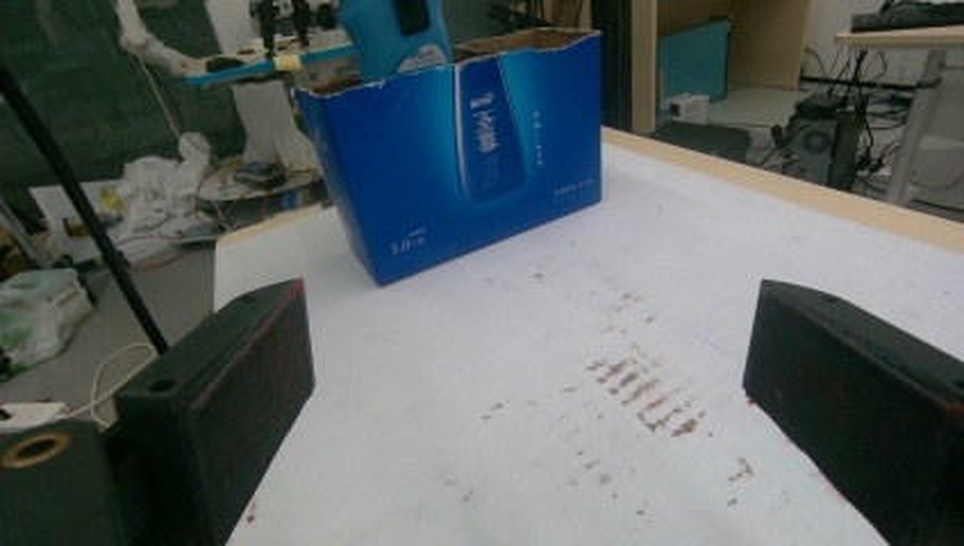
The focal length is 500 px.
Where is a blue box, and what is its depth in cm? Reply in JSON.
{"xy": [455, 144], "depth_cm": 42.4}
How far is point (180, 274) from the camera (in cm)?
299.9
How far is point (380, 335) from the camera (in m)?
0.392
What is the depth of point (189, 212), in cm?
342.6
